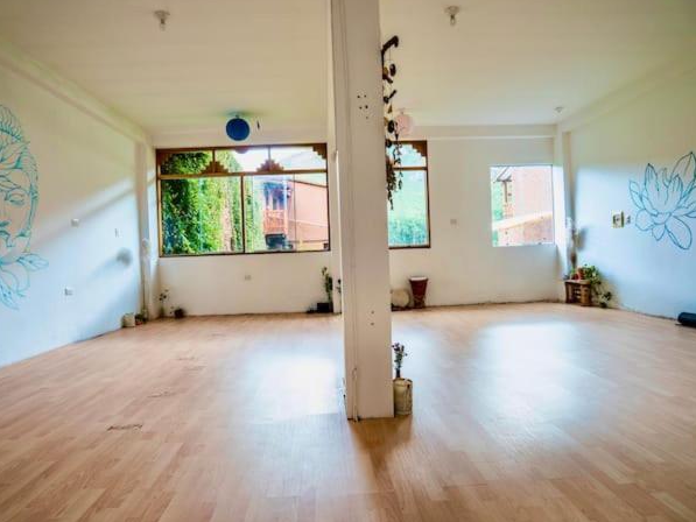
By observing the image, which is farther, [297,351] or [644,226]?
[644,226]

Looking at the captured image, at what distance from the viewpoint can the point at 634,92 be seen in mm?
6497

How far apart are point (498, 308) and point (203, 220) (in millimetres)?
5501

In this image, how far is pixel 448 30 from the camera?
15.7 feet

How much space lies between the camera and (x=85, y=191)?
241 inches

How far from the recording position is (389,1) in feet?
13.7

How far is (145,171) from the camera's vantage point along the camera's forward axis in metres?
7.78

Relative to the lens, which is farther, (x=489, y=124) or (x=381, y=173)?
(x=489, y=124)

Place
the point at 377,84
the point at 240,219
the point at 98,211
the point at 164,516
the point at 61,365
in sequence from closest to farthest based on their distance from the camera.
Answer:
the point at 164,516 → the point at 377,84 → the point at 61,365 → the point at 98,211 → the point at 240,219

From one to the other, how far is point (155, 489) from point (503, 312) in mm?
6196

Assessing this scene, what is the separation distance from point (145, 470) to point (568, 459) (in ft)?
6.91

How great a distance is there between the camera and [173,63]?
17.2 ft

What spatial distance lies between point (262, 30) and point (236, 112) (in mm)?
2744

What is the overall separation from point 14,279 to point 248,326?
117 inches

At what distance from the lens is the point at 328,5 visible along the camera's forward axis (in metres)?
3.85

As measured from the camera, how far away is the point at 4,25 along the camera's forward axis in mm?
4238

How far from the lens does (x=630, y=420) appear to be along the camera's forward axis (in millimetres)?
2688

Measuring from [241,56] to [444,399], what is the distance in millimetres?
4319

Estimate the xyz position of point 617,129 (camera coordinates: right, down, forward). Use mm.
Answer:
(4155, -2027, 7002)

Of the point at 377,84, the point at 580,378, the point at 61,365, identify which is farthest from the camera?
the point at 61,365

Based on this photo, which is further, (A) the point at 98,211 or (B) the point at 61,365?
(A) the point at 98,211

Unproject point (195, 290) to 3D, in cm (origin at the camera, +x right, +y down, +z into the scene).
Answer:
(-279, 54, 804)

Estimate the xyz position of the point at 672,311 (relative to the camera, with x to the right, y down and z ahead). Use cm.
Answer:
(437, 69, 612)
